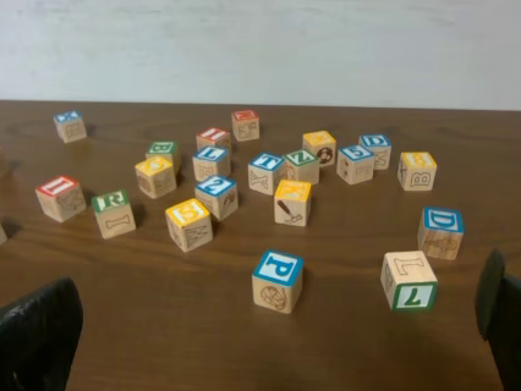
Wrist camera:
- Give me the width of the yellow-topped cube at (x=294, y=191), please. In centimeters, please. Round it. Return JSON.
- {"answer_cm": 3}
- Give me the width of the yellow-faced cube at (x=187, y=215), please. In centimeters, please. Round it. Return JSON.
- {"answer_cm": 4}
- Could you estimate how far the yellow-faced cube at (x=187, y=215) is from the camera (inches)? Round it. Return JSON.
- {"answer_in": 14}
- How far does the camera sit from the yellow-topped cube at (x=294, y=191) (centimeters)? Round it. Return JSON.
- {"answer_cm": 37}
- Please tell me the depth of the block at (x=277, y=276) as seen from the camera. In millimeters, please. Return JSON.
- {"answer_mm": 284}
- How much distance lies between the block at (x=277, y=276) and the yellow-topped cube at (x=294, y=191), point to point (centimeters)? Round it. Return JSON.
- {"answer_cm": 10}
